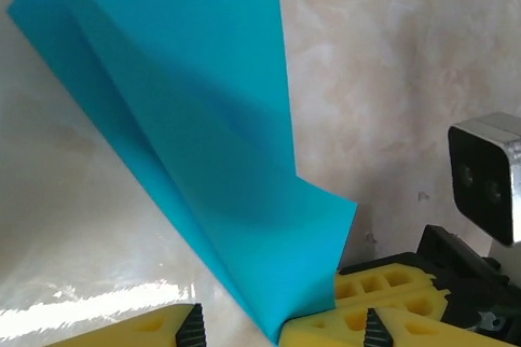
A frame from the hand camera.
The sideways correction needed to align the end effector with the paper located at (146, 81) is 3.5 cm left.
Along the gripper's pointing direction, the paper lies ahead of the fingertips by 3.4 cm.
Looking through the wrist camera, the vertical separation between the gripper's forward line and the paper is 4.6 cm up.
